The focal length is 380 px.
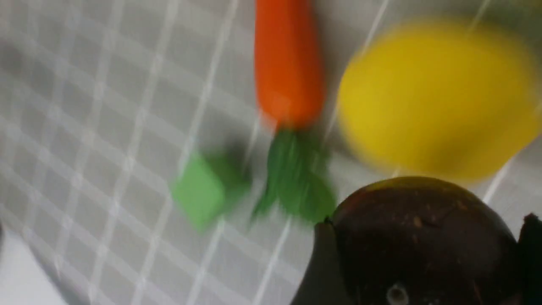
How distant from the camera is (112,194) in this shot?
0.353 meters

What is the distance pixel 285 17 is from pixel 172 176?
0.158 m

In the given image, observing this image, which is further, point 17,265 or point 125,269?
point 17,265

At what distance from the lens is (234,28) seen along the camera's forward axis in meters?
0.288

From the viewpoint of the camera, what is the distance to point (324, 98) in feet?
0.854

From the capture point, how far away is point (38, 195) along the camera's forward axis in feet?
1.320

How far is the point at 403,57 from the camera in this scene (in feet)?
0.661

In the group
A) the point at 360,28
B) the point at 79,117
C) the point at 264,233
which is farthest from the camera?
the point at 79,117

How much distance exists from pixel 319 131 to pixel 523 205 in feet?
0.414

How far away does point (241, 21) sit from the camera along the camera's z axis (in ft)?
0.934

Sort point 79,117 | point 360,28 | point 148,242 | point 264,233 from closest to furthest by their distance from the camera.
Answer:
point 360,28, point 264,233, point 148,242, point 79,117

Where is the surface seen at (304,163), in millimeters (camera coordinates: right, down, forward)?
(17, 3, 259)

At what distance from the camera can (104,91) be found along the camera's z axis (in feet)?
1.155

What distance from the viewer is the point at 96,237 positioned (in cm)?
36.6

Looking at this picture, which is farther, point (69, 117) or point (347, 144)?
point (69, 117)

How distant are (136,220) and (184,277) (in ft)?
0.222

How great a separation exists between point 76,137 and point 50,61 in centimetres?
8.4

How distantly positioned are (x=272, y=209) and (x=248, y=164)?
0.039 meters

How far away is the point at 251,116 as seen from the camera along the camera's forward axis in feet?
0.939

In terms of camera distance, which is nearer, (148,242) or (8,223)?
(148,242)

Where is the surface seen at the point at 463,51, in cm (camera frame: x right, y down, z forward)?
(9.2, -5.4, 19.2)

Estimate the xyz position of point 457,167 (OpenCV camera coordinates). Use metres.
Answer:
(0.093, 0.004, 0.201)

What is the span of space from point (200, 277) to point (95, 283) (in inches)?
4.95
